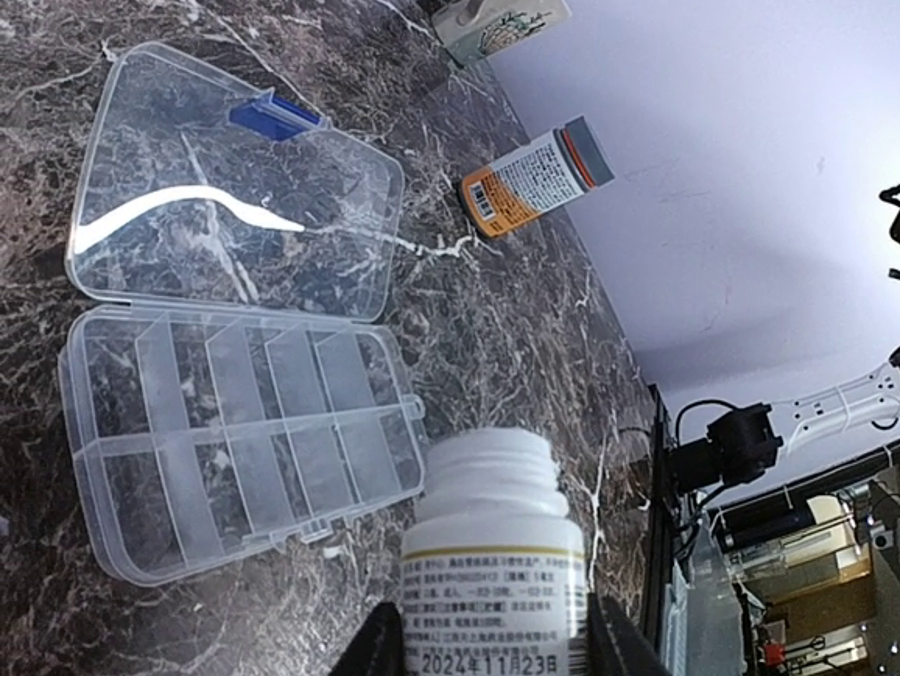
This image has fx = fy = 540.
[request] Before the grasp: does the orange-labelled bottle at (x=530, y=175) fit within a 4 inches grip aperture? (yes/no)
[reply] Yes
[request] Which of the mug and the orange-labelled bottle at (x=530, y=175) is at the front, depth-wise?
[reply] The orange-labelled bottle
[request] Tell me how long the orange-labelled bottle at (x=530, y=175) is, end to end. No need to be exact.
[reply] 4 inches
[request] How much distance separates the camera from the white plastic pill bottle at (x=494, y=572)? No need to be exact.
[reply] 3 inches
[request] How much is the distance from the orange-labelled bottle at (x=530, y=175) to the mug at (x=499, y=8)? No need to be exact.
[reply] 11 inches
